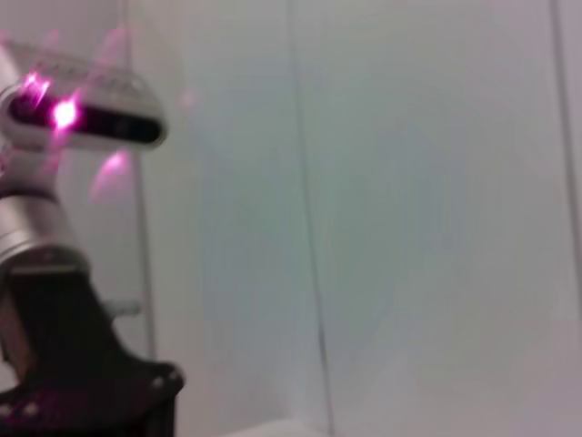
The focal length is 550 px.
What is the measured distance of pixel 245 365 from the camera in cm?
94.3

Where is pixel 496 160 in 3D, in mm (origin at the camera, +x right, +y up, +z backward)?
(176, 53, -489)

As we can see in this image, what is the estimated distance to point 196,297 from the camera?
3.572ft

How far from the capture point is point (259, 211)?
33.16 inches

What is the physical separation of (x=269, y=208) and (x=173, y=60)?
1.343ft

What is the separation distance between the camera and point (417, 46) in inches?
21.47

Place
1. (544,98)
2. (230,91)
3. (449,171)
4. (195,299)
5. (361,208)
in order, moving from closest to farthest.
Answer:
(544,98), (449,171), (361,208), (230,91), (195,299)

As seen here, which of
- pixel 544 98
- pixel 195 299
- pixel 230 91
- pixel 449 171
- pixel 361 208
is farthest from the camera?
pixel 195 299

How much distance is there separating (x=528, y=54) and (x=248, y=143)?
0.472 metres

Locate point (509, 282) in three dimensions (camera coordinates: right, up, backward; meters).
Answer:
(0.189, -0.055, -0.492)

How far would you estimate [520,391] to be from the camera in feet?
1.628

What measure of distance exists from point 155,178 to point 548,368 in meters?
0.934

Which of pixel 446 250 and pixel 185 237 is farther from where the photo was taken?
pixel 185 237

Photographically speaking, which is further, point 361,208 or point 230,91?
point 230,91

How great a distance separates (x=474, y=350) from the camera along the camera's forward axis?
0.533 meters

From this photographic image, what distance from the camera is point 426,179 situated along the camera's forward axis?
557mm

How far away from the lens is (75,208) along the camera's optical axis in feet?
4.428

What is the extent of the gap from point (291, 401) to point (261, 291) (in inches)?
6.75

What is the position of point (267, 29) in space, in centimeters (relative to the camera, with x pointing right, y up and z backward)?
(-4.0, 26.2, -75.8)

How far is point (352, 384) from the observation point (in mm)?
701

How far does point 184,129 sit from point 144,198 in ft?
1.053

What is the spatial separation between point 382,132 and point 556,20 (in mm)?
210

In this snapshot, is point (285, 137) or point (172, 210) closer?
point (285, 137)
